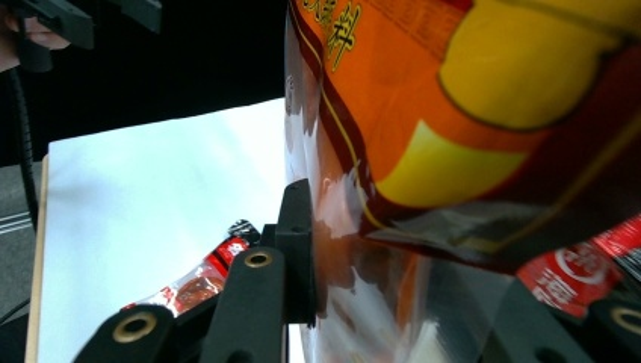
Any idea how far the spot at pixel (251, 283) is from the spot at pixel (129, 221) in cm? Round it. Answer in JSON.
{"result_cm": 40}

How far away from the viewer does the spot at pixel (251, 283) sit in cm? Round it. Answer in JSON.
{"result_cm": 7}

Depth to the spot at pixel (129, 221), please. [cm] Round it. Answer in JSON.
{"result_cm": 40}

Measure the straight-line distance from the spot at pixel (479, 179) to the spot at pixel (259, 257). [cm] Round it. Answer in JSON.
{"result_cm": 5}

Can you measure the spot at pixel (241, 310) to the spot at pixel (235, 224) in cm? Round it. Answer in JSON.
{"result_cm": 34}

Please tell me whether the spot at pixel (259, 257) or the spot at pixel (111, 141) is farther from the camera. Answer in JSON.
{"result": "spot at pixel (111, 141)"}

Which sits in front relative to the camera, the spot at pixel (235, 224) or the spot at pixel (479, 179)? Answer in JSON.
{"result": "spot at pixel (479, 179)"}

